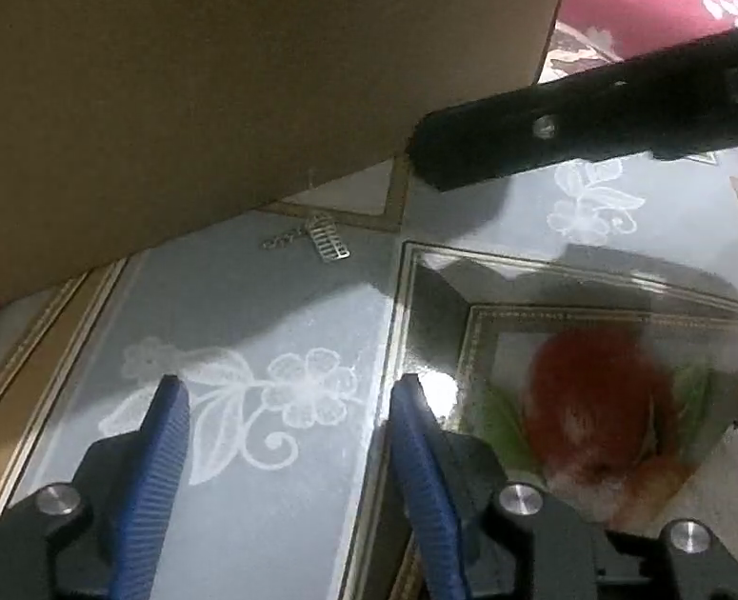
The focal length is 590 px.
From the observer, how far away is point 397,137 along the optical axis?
0.598 feet

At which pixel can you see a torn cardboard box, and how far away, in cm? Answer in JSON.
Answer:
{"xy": [97, 50], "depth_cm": 10.0}

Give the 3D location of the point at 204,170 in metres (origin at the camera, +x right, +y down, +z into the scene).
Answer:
(-0.042, -0.034, 0.144)

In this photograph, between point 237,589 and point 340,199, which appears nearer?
point 237,589

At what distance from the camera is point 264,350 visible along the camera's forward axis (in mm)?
139

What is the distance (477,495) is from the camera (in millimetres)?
79

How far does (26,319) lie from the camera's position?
0.133m

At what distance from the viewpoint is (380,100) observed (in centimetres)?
16.4

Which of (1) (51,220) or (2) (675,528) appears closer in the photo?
(2) (675,528)

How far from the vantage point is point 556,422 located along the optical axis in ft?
0.449

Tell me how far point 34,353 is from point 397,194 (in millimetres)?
116

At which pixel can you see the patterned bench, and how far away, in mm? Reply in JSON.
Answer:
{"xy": [250, 309], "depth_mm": 146}

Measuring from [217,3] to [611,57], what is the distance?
0.226m

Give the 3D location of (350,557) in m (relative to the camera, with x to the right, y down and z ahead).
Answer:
(-0.002, 0.053, 0.112)

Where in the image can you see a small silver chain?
[319, 233]

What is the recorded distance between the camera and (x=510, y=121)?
12.6cm

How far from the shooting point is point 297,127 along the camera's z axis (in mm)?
152

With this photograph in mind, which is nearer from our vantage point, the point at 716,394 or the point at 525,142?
the point at 525,142

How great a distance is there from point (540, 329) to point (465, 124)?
0.058 metres

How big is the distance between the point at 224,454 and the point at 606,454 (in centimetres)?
9.2
